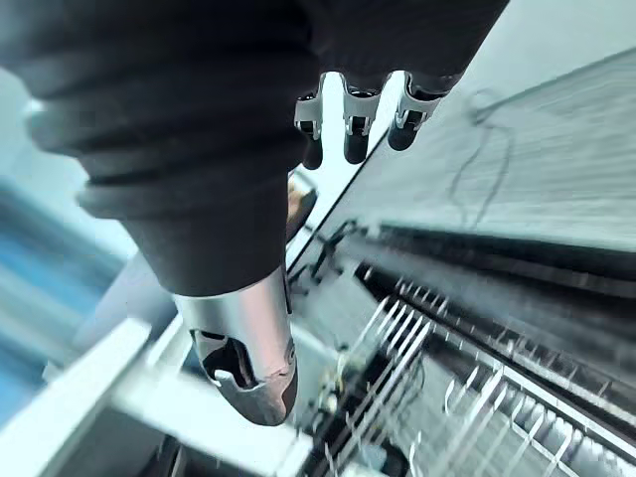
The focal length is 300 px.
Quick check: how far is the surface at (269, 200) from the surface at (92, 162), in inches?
About 1.2 in

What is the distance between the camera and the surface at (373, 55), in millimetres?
About 63 mm

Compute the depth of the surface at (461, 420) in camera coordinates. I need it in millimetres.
About 254 mm

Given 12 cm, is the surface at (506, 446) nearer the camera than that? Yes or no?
No

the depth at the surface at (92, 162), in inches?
About 2.0 in

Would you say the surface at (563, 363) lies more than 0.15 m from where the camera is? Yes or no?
Yes

